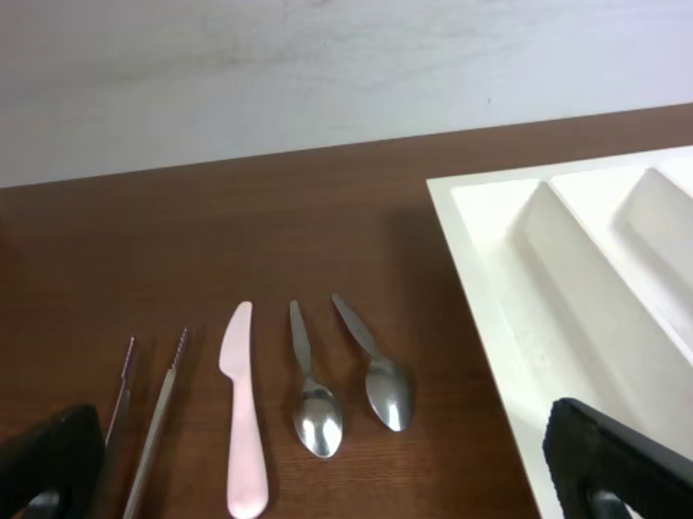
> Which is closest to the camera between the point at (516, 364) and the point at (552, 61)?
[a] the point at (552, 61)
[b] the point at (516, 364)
b
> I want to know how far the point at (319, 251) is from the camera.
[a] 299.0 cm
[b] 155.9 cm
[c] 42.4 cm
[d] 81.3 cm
c
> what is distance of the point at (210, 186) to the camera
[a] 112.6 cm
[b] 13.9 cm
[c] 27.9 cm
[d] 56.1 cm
d
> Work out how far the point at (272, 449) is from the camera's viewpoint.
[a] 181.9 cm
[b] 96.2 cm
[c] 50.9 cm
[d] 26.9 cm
d
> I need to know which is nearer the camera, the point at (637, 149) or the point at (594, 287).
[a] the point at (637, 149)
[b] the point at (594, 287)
b
